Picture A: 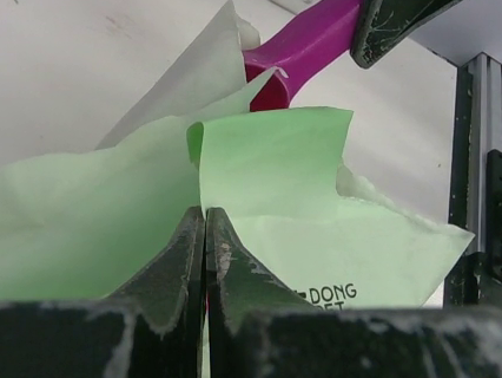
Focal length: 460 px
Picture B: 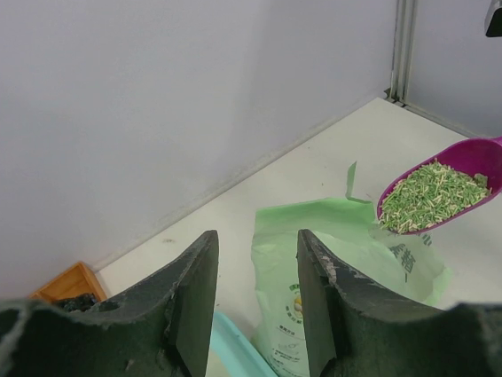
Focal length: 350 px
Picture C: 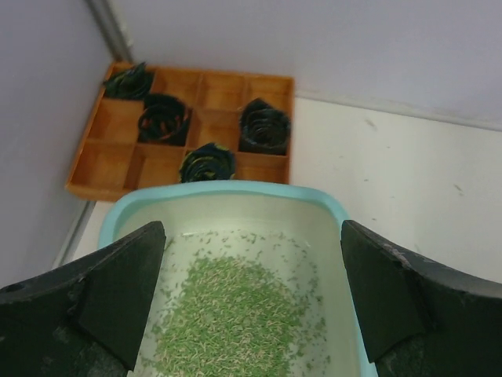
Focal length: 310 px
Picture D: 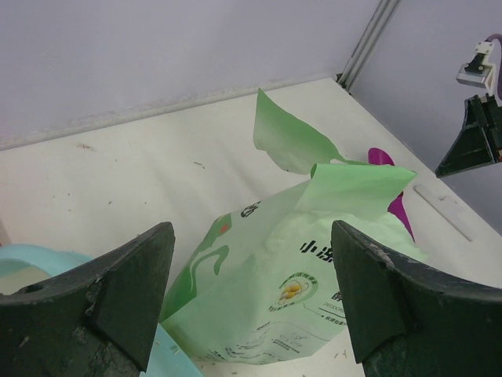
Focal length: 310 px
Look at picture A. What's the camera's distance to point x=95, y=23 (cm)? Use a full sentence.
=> From where the picture was taken, point x=95, y=23 is about 48.6cm away.
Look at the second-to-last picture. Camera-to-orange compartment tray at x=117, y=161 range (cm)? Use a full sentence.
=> From where the picture was taken, the orange compartment tray at x=117, y=161 is about 52.0cm away.
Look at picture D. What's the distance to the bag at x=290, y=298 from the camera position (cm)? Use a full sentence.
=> The range from the camera to the bag at x=290, y=298 is 26.3cm.
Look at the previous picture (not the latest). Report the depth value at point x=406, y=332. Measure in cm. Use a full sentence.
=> Looking through the camera, point x=406, y=332 is about 8.5cm away.
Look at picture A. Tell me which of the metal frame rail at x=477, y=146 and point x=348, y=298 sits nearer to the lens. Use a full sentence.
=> Checking the metal frame rail at x=477, y=146 against point x=348, y=298, the one with less depth is point x=348, y=298.
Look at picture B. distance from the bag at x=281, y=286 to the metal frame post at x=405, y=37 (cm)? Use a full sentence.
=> The distance from the bag at x=281, y=286 to the metal frame post at x=405, y=37 is 72.6cm.
